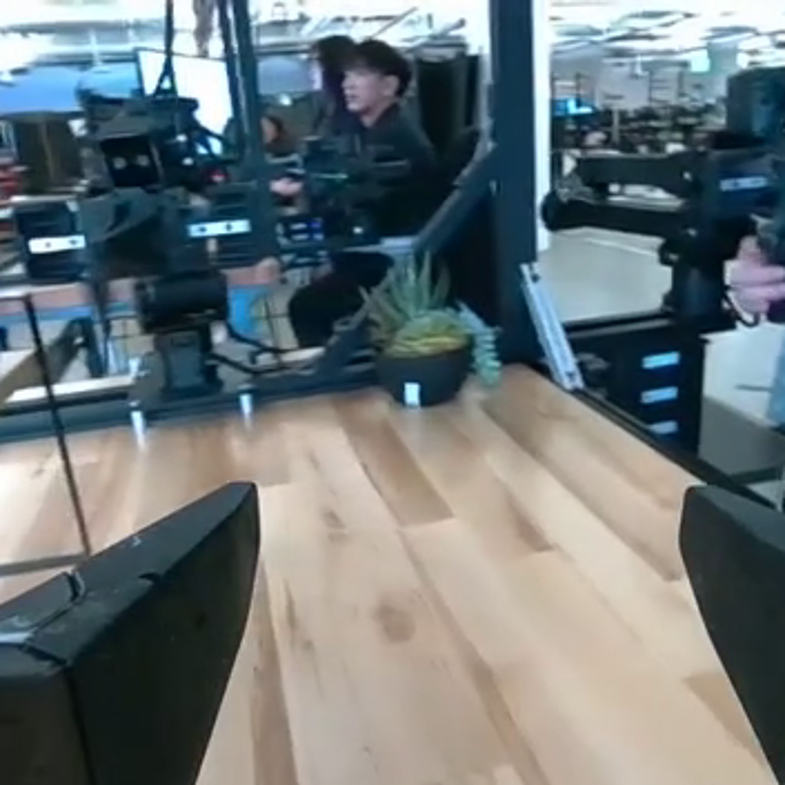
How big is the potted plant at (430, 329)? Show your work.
Physical span ≈ 14.4 cm
Opposite edges: (417, 261), (445, 400)
Span in the image = √((445 − 417)² + (400 − 261)²) = 142 px
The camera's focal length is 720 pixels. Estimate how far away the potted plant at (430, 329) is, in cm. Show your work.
Distance = focal length × physical span ÷ span in the image = 720 × 14.4 ÷ 142 = 73.0 cm
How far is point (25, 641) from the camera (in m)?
0.061
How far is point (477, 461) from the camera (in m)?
0.589
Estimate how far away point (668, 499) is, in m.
0.506
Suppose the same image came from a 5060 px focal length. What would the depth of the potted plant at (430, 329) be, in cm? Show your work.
Distance = focal length × physical span ÷ span in the image = 5060 × 14.4 ÷ 142 = 513.1 cm
